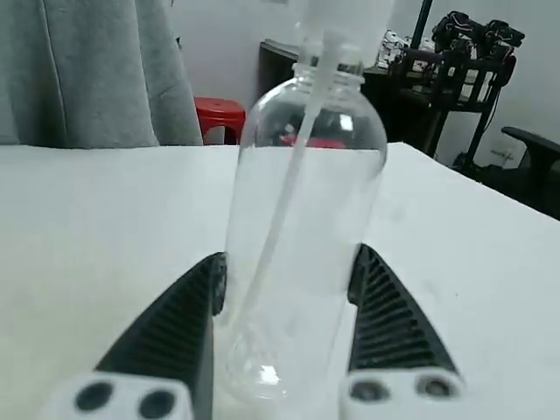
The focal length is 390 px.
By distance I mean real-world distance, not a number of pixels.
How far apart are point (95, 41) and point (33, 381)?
0.33 meters

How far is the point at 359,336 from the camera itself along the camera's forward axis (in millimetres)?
97

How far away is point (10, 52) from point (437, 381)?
16.82 inches

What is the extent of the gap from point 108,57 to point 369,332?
1.306 feet

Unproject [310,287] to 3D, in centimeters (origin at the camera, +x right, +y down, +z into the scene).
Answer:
(0.7, 2.4, 12.2)

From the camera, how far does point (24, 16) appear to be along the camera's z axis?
0.34 m

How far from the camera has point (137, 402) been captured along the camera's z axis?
2.74 inches

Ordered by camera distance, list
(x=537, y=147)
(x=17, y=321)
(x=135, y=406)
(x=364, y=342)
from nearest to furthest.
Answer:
(x=135, y=406) < (x=364, y=342) < (x=17, y=321) < (x=537, y=147)

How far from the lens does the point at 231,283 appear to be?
128 mm

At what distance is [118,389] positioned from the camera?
0.07 m

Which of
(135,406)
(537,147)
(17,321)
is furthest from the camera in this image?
(537,147)

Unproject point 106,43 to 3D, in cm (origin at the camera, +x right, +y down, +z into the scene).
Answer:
(-17.7, -16.3, 38.5)

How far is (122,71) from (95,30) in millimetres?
43

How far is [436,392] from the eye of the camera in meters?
0.07

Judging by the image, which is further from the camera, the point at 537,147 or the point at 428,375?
the point at 537,147

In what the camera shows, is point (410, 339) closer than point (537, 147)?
Yes

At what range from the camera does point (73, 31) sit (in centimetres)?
36.8

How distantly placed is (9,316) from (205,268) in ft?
0.47

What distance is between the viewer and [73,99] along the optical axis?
392 mm

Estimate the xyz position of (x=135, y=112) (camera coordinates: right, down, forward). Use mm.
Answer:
(-166, -106, 428)

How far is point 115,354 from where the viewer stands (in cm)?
8.5

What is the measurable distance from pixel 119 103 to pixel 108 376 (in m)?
0.40
